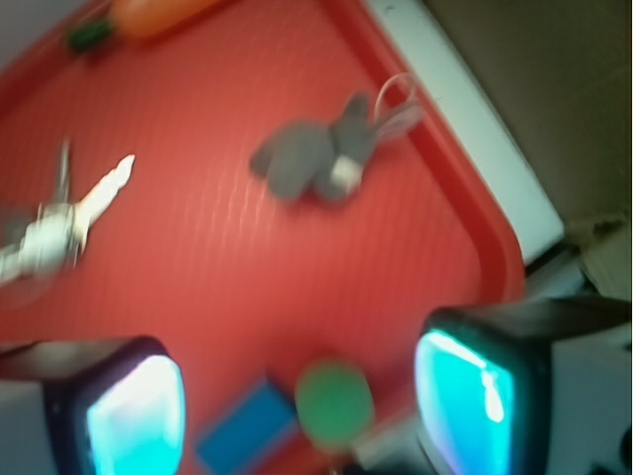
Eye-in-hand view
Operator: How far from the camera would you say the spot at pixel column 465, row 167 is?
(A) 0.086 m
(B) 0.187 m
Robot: (B)
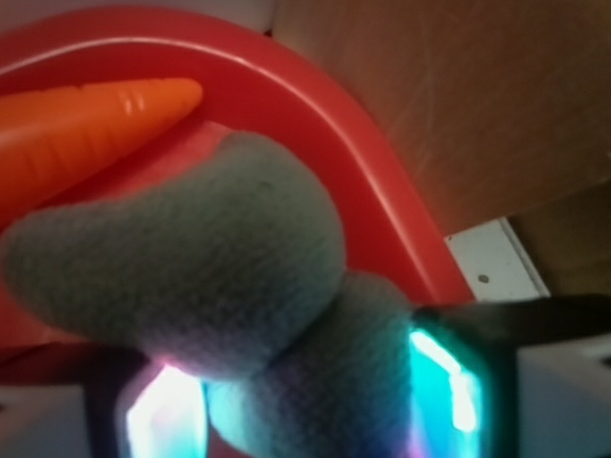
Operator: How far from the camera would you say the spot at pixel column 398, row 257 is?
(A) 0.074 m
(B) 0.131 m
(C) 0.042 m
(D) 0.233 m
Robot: (A)
